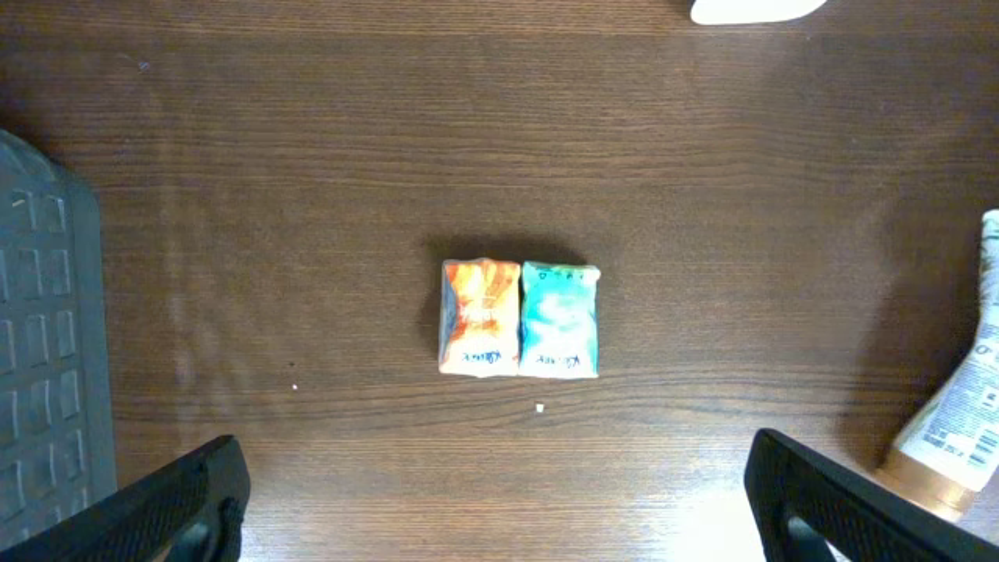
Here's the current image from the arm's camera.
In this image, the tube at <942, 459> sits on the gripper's right.
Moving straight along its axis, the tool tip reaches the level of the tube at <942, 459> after 19.0 cm.
